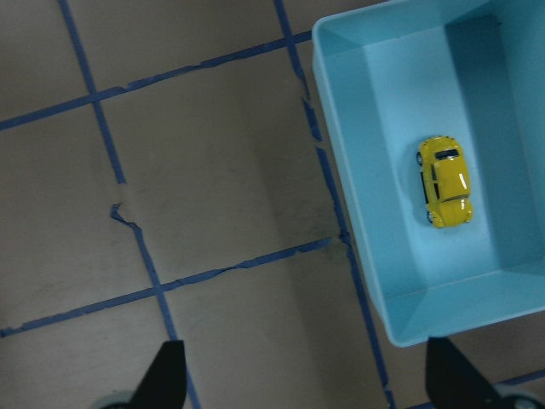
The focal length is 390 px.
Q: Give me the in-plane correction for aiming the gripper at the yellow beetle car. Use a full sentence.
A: Depth aside, aligning with the yellow beetle car needs a move of 17.0 cm to the right and 8.5 cm up.
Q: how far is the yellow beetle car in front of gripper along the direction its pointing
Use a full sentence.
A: The approach-axis offset between the TCP and the yellow beetle car is 28.4 cm.
